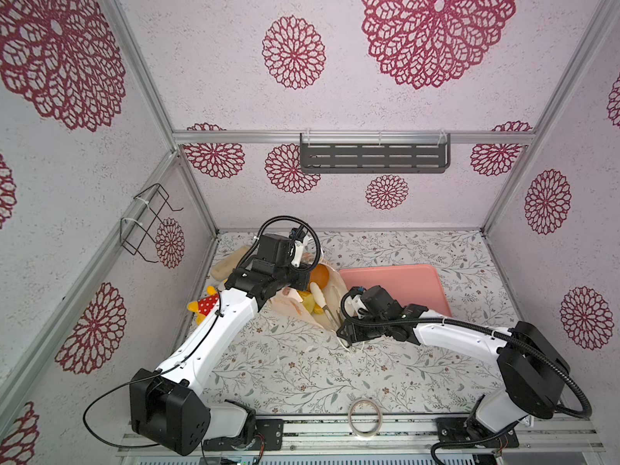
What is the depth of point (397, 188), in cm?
113.8
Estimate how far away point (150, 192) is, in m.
0.823
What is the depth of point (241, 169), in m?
1.058
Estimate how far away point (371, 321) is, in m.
0.731
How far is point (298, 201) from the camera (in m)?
1.172
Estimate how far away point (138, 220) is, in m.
0.763
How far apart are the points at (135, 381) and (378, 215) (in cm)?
102.2
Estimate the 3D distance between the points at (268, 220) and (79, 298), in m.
0.416
